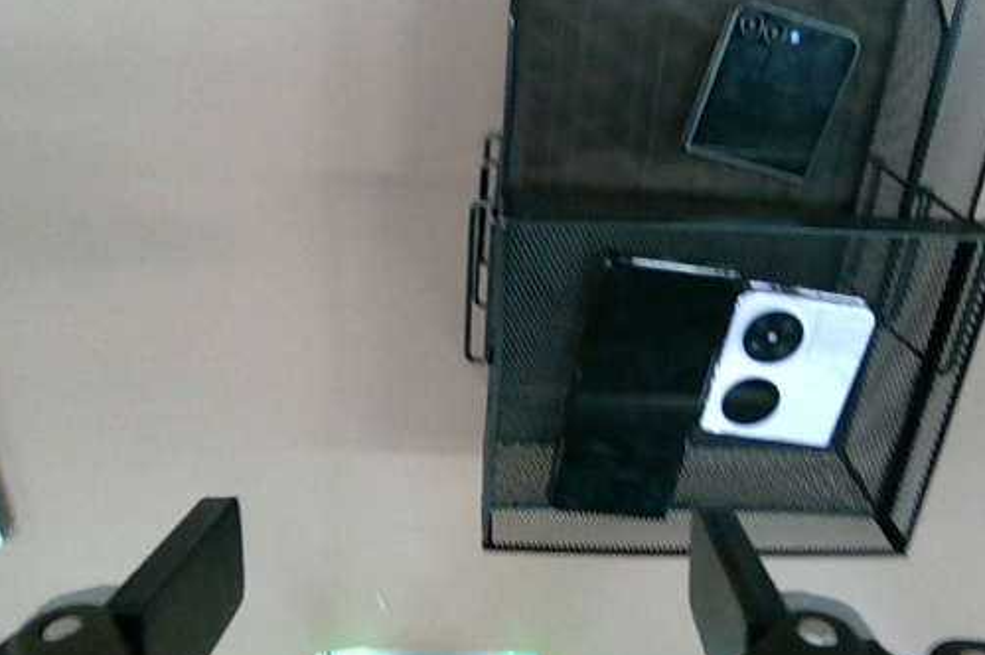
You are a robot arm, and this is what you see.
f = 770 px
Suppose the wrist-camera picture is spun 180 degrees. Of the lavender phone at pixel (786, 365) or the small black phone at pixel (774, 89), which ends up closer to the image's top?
the lavender phone
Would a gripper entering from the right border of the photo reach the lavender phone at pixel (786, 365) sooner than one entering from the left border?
yes
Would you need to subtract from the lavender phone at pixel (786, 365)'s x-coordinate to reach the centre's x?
yes
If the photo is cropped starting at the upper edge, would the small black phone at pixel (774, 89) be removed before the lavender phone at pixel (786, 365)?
yes
